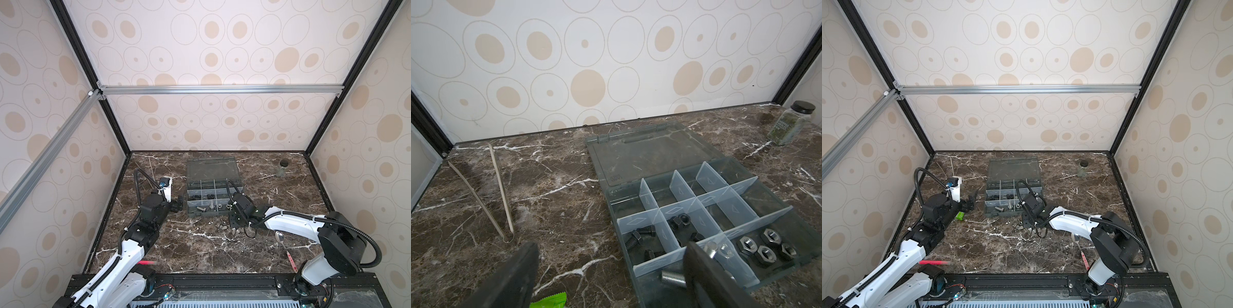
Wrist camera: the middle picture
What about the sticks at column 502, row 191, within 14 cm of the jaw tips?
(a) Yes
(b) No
(b) No
